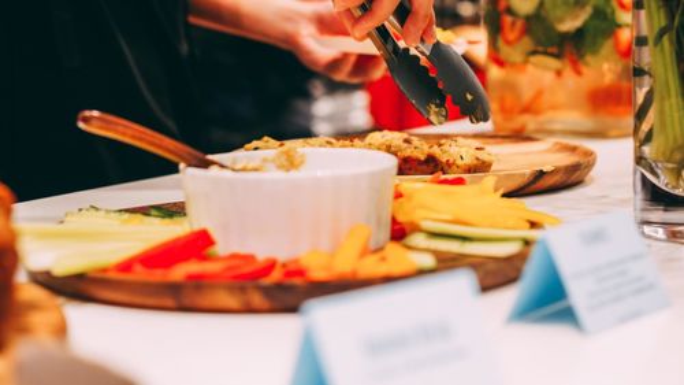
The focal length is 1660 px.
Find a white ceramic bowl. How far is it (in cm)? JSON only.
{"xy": [293, 200], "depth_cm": 101.6}
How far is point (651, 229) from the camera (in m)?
1.181
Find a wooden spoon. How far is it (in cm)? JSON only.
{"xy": [142, 139], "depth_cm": 101.4}
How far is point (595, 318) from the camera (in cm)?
93.6
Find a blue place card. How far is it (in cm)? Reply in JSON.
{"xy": [591, 274], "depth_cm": 93.6}
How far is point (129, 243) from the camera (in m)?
1.039
